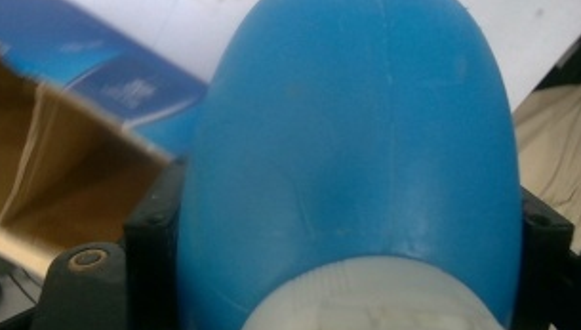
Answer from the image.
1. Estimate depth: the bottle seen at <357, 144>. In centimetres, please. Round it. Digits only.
7
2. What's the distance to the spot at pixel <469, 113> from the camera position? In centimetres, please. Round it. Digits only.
7
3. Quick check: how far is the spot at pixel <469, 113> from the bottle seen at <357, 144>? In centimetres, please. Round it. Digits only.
2
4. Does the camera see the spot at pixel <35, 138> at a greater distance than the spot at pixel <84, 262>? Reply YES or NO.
YES
